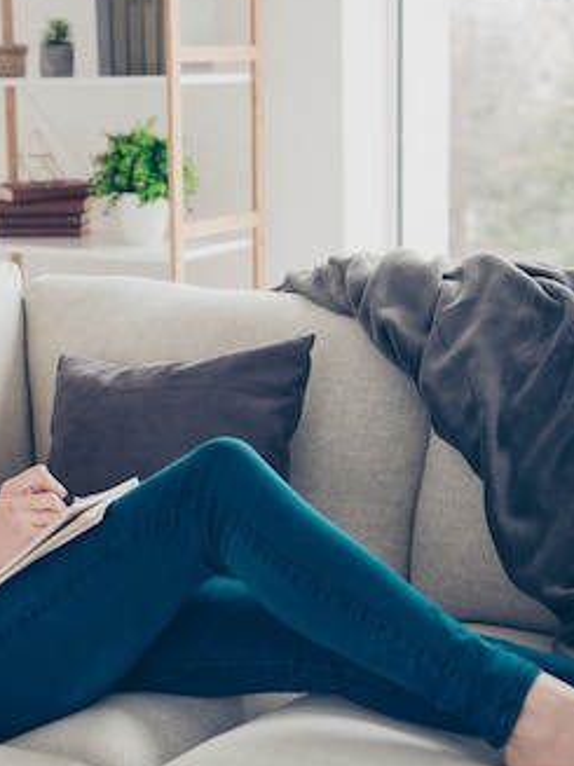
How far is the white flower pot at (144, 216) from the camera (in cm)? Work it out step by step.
Endpoints: (114, 219), (169, 219)
Real span: about 12.0 cm
Apparent span = 169 - 114 = 55 px
Focal length: about 1610 px
Distance = focal length * real span / apparent span = 1610 * 12.0 / 55 = 351.3 cm
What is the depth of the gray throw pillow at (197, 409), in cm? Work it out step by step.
Endpoints: (49, 428), (304, 406)
Real span: about 37.4 cm
Apparent span = sqrt((304 - 49)^2 + (428 - 406)^2) = 256 px
Distance = focal length * real span / apparent span = 1610 * 37.4 / 256 = 235.2 cm
